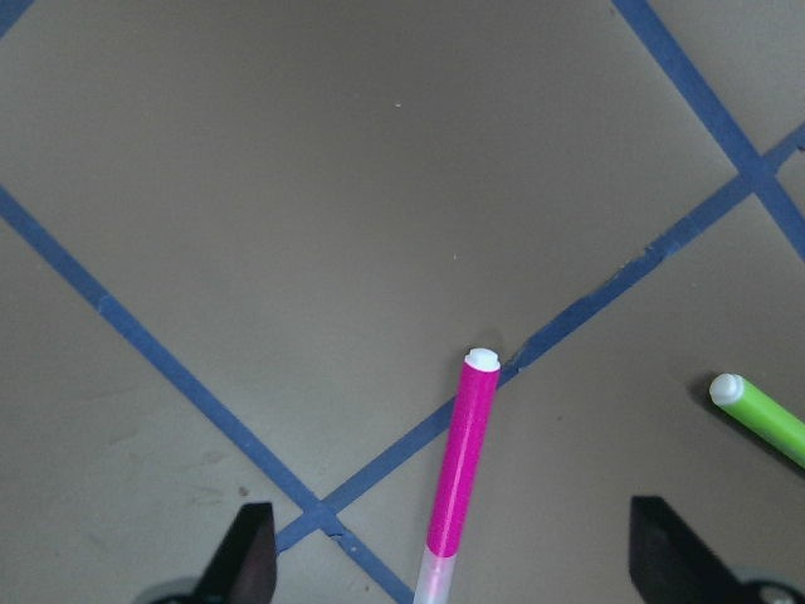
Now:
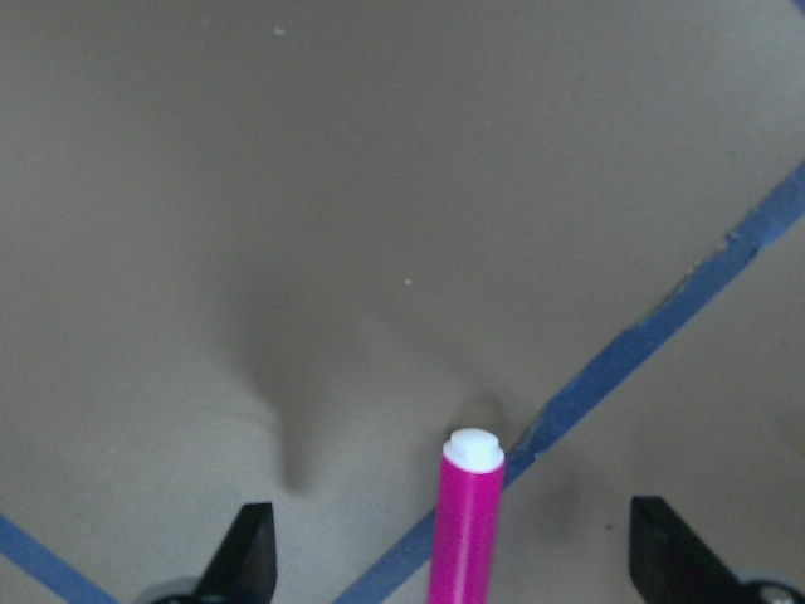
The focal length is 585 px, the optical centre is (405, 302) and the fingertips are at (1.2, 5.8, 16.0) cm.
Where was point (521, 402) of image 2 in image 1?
[514, 335]
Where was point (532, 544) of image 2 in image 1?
[512, 425]
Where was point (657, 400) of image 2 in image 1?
[595, 343]
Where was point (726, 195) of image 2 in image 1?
[647, 224]
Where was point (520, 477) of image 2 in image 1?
[508, 382]
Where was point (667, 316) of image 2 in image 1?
[606, 292]
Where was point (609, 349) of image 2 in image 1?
[569, 308]
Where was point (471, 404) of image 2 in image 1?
[484, 334]
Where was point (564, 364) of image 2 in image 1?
[542, 315]
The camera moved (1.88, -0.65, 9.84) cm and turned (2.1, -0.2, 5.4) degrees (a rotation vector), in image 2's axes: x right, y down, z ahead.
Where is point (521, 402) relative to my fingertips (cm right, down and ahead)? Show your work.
Match in image 1: (514, 335)
Lens distortion: small
With the camera's turn undone = (514, 335) rotated by (-2.1, 0.2, -5.4) degrees = (520, 346)
Parallax in y = 346 - 402 = -56 px
Pixels from centre = 346 - 302 = 44 px
Depth = (focal length * move down - pixels from centre * move ahead) / parallax = (585 * (-0.65) - 44 * 9.84) / (-56) = (-380.25 - 432.96) / (-56) = -813.21 / (-56) = 14.5 cm
Right of the camera = (x - centre x) * depth / focal length = (521 - 405) * 14.5 / 585 = 2.9 cm
Down from the camera = (y - centre y) * depth / focal length = (402 - 302) * 14.5 / 585 = 2.5 cm
Offset = (right, down, depth) - fingertips = (2.9, 2.5, 14.5) - (1.2, 5.8, 16.0) = (1.7, -3.3, -1.5) cm
Would the fingertips close on that exact spot? no
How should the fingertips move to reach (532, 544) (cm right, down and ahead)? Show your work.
Match in image 1: (512, 425)
Lens distortion: small
With the camera's turn undone = (512, 425) rotated by (-2.1, 0.2, -5.4) degrees = (527, 437)
Parallax in y = 437 - 544 = -107 px
Pixels from centre = 437 - 302 = 135 px
Depth = (focal length * move down - pixels from centre * move ahead) / parallax = (585 * (-0.65) - 135 * 9.84) / (-107) = (-380.25 - 1328.4) / (-107) = -1708.65 / (-107) = 16.0 cm
Right of the camera = (x - centre x) * depth / focal length = (532 - 405) * 16.0 / 585 = 3.5 cm
Down from the camera = (y - centre y) * depth / focal length = (544 - 302) * 16.0 / 585 = 6.6 cm
Offset = (right, down, depth) - fingertips = (3.5, 6.6, 16.0) - (1.2, 5.8, 16.0) = (2.3, 0.8, 0.0) cm
Would the fingertips close on that exact spot? maybe
